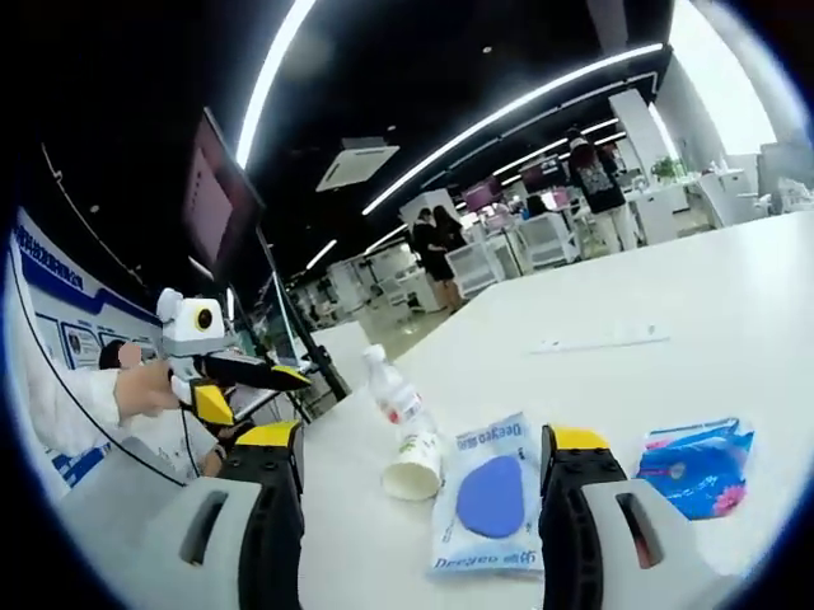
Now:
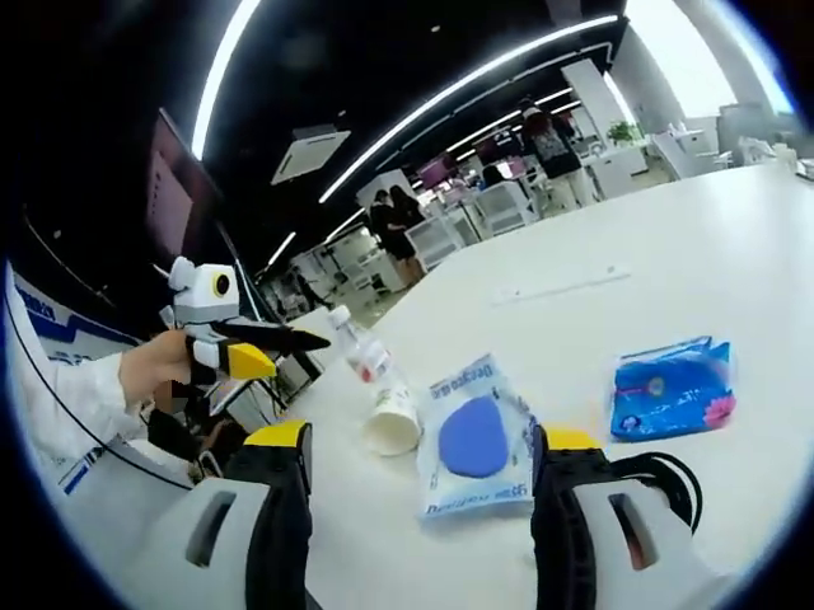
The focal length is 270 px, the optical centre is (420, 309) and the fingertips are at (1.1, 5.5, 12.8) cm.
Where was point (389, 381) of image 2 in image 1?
[417, 427]
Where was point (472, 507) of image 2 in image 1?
[481, 568]
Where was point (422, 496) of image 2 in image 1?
[434, 547]
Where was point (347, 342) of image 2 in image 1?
[378, 382]
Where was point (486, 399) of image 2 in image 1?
[511, 459]
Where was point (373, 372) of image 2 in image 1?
[400, 416]
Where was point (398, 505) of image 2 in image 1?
[409, 552]
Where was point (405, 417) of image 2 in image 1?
[428, 468]
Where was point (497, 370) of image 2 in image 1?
[526, 430]
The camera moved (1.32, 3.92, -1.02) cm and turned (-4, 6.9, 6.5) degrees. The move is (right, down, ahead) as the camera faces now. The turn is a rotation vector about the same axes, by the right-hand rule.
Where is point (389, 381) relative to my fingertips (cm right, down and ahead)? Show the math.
Match in image 1: (417, 427)
Lens distortion: too large to triangulate
Depth by eye ≈ 38.3 cm
Right of the camera ≈ -4.5 cm
Down from the camera ≈ 10.6 cm
From the fingertips = (right, down, depth) − fingertips = (-4.5, 10.6, 38.3) − (1.1, 5.5, 12.8) = (-5.6, 5.1, 25.5) cm
Between the fingers? no
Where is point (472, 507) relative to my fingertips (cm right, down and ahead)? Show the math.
Match in image 1: (481, 568)
Lens distortion: too large to triangulate
Depth by eye ≈ 19.2 cm
Right of the camera ≈ 4.7 cm
Down from the camera ≈ 17.9 cm
From the fingertips = (right, down, depth) − fingertips = (4.7, 17.9, 19.2) − (1.1, 5.5, 12.8) = (3.6, 12.4, 6.4) cm
Between the fingers? no
